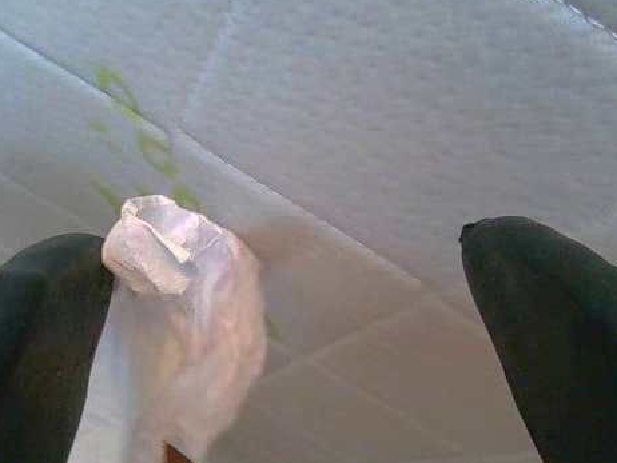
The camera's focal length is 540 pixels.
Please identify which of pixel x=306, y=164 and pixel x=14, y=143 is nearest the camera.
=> pixel x=306, y=164
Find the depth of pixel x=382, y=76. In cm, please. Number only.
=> 12.7
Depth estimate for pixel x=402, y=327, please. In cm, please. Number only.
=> 19.7
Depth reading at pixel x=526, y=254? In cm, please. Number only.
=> 8.3
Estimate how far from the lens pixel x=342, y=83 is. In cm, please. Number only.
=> 13.3
